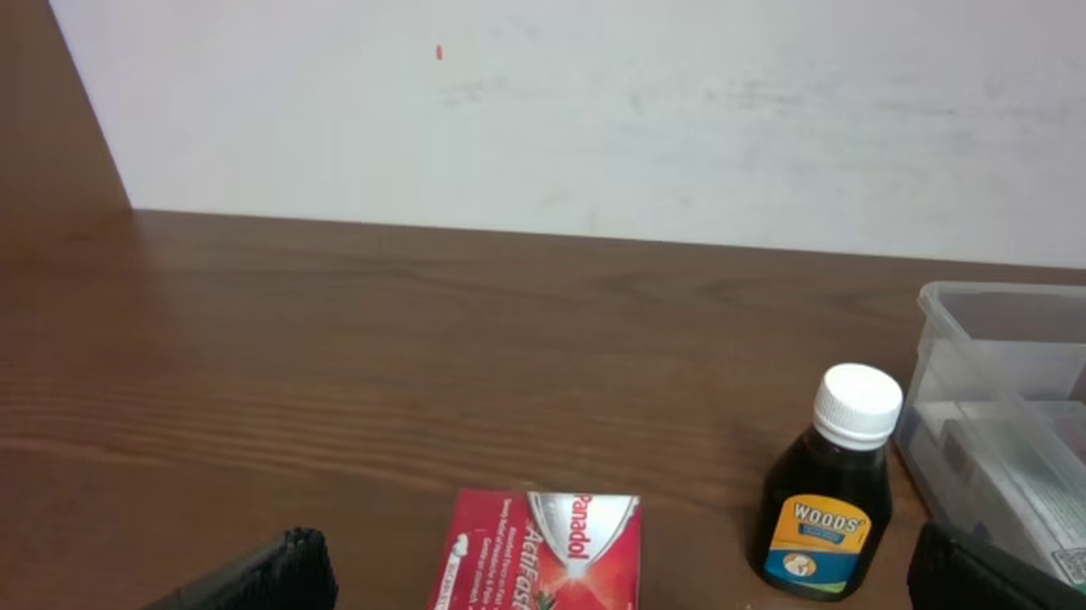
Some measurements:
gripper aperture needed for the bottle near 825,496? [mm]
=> Roughly 48 mm.
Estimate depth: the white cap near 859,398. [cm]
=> Maybe 22.9 cm.
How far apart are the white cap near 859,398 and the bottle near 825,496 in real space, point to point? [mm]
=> It's about 45 mm.
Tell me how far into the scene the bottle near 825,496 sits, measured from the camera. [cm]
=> Around 24.6 cm.
